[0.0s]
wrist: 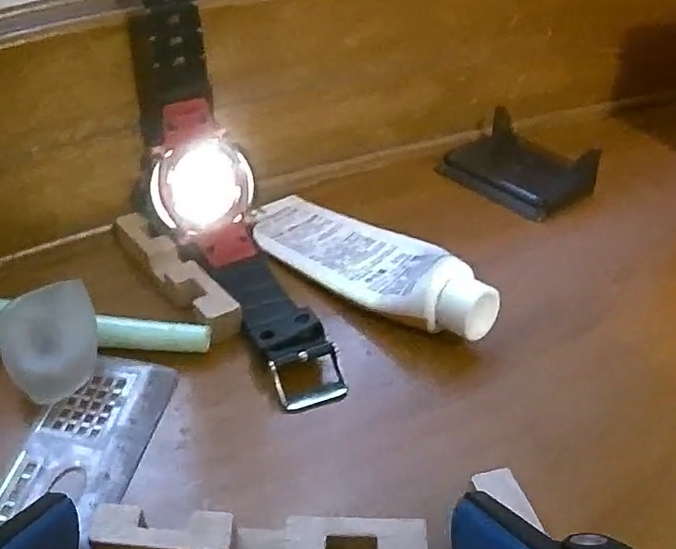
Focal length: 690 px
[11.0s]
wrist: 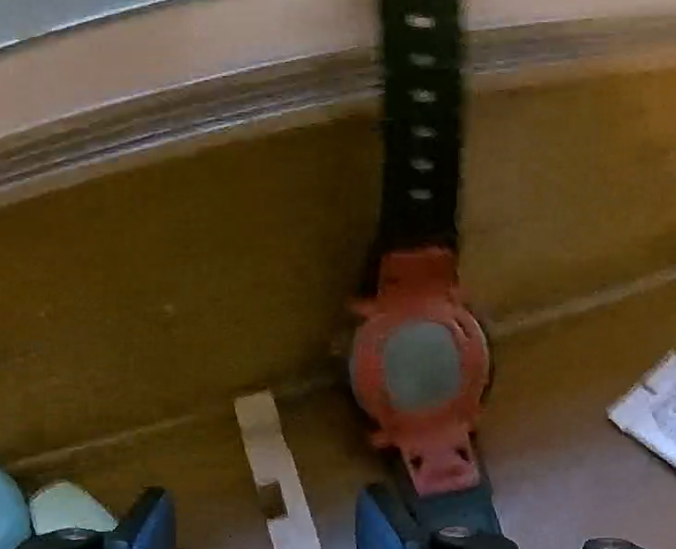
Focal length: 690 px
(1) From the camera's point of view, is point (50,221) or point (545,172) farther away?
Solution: point (545,172)
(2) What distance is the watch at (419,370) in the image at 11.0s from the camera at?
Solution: 6.9 inches
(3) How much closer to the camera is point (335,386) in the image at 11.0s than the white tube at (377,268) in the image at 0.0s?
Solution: 1.3 inches
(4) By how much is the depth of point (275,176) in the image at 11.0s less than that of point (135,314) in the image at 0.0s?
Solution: 2.4 inches
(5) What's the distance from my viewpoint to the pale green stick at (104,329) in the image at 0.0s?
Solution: 8.0 inches
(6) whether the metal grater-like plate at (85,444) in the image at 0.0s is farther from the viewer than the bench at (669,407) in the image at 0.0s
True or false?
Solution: false
